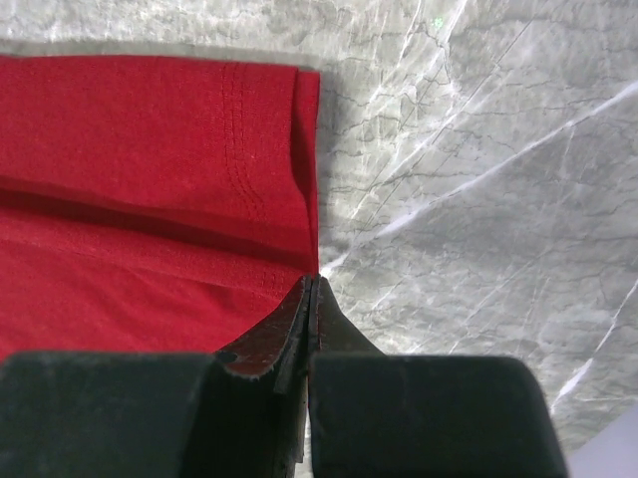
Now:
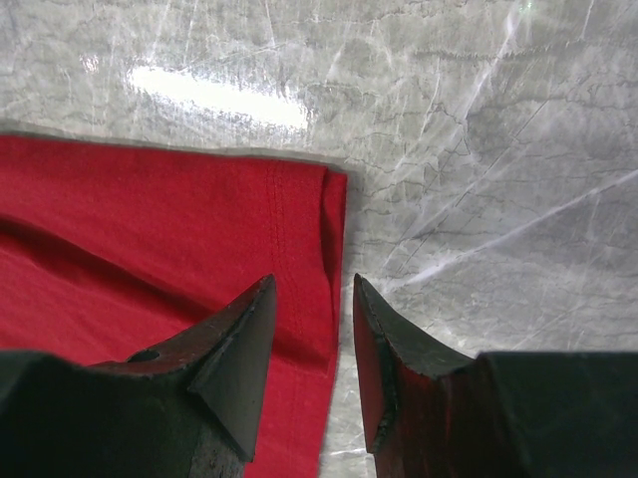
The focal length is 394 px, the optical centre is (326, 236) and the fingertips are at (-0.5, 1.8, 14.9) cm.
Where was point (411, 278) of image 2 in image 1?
[381, 230]
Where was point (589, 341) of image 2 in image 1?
[554, 287]
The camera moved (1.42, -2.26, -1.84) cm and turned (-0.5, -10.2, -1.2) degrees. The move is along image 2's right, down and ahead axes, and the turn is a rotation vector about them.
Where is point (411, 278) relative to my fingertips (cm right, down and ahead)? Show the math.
In image 1: (381, 230)
Lens distortion: small
Without the rotation = (381, 230) rotated by (0.5, 10.2, 1.2) degrees = (455, 228)
Shift in y = 228 - 278 = -50 px
Pixels from centre = 228 - 236 = -8 px
Depth = (focal length · move down - pixels from centre · move ahead) / shift = (394 · (-2.26) - (-8) · (-1.84)) / (-50) = (-890.44 - 14.72) / (-50) = -905.16 / (-50) = 18.1 cm
Right of the camera = (x - centre x) · depth / focal length = (411 - 326) · 18.1 / 394 = 3.9 cm
Down from the camera = (y - centre y) · depth / focal length = (278 - 236) · 18.1 / 394 = 1.9 cm
From the fingertips = (right, down, depth) - fingertips = (3.9, 1.9, 18.1) - (-0.5, 1.8, 14.9) = (4.4, 0.1, 3.2) cm
Would closing now pinch that exact spot? no
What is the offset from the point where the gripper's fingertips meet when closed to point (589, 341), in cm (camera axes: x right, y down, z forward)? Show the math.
In image 1: (554, 287)
Lens distortion: small
Without the rotation = (554, 287) rotated by (0.5, 10.2, 1.2) degrees = (658, 296)
Shift in x = 658 - 589 = 69 px
Pixels from centre = 658 - 326 = 332 px
Depth = (focal length · move right - pixels from centre · move ahead) / shift = (394 · 1.42 - 332 · (-1.84)) / 69 = (559.48 - (-610.88)) / 69 = 1170.36 / 69 = 17.0 cm
Right of the camera ≈ 11.5 cm
Down from the camera ≈ 4.6 cm
From the fingertips = (right, down, depth) - fingertips = (11.5, 4.6, 17.0) - (-0.5, 1.8, 14.9) = (12.0, 2.8, 2.1) cm
Would closing now pinch that exact spot? no
